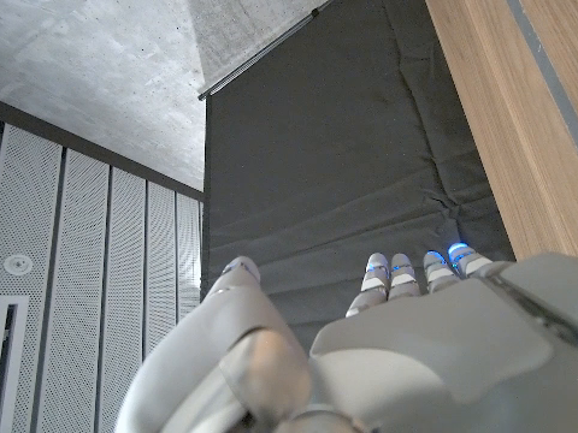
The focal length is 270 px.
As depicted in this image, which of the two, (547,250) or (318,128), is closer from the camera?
(547,250)

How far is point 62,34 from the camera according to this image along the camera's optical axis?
1.01 metres

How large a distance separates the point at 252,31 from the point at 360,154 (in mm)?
638

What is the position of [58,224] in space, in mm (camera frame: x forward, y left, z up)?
(1270, 943, -35)

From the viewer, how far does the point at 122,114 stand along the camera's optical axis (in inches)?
52.02

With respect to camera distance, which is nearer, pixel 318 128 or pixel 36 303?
pixel 318 128

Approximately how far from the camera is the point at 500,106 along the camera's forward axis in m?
0.34

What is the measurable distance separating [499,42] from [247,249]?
0.73m

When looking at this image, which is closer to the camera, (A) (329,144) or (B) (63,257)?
(A) (329,144)

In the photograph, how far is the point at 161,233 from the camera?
5.417 feet

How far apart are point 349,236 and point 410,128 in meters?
0.29

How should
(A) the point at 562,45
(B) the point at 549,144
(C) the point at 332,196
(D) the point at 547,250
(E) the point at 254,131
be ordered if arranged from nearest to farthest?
(A) the point at 562,45 < (B) the point at 549,144 < (D) the point at 547,250 < (C) the point at 332,196 < (E) the point at 254,131

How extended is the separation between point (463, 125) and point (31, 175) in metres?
1.57

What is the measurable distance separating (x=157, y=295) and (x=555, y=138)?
5.469 feet

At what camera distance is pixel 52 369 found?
112.2 cm

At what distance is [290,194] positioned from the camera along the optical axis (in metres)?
0.82

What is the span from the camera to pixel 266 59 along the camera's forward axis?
3.478 feet

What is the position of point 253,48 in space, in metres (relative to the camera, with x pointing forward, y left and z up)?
(1.081, 0.125, 0.588)

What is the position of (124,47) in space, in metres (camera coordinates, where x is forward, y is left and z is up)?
(1.059, 0.561, 0.542)

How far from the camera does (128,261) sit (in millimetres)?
1455

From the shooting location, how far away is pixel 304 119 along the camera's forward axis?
0.87 meters

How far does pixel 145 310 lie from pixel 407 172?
1407 mm

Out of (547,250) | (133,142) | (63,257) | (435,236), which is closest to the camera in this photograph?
(547,250)
